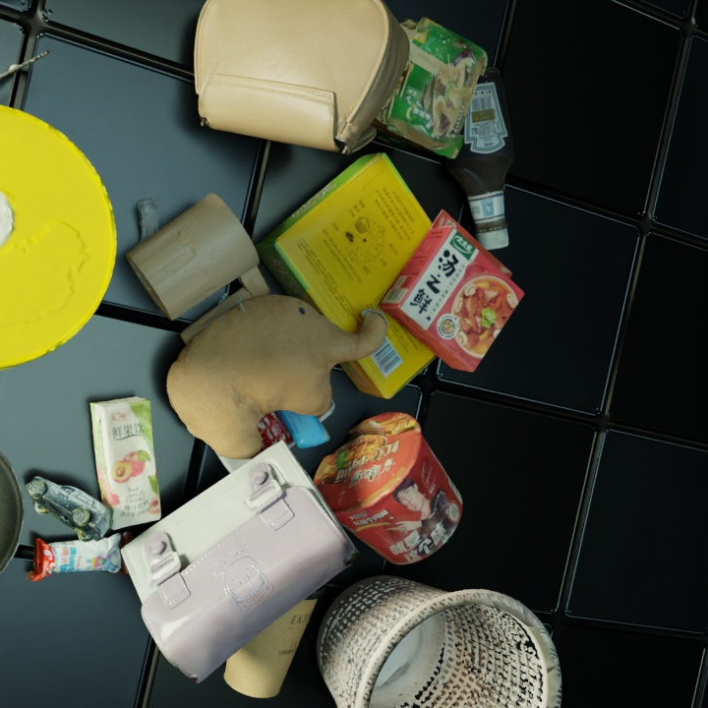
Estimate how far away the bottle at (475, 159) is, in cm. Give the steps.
Opposite edges: (491, 68), (482, 246)
Real size ≈ 19.8 cm
Size in pixels = √((491 - 482)² + (246 - 68)²) = 178 px
Focal length ≈ 900 px
Distance from the camera = focal length · real size / size in pixels = 900 · 19.8 / 178 = 100.1 cm
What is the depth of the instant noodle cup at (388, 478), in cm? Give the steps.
Opposite edges: (352, 429), (429, 556)
Real size ≈ 15.7 cm
Size in pixels = √((429 - 352)² + (556 - 429)²) = 149 px
Distance from the camera = focal length · real size / size in pixels = 900 · 15.7 / 149 = 94.8 cm
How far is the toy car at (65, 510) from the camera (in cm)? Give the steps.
Opposite edges: (28, 481), (107, 532)
Real size ≈ 9.0 cm
Size in pixels = √((107 - 28)² + (532 - 481)²) = 94 px
Distance from the camera = focal length · real size / size in pixels = 900 · 9.0 / 94 = 86.2 cm
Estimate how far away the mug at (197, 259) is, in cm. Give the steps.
Opposite edges: (152, 299), (248, 234)
Real size ≈ 11.4 cm
Size in pixels = √((248 - 152)² + (299 - 234)²) = 116 px
Distance from the camera = focal length · real size / size in pixels = 900 · 11.4 / 116 = 88.4 cm
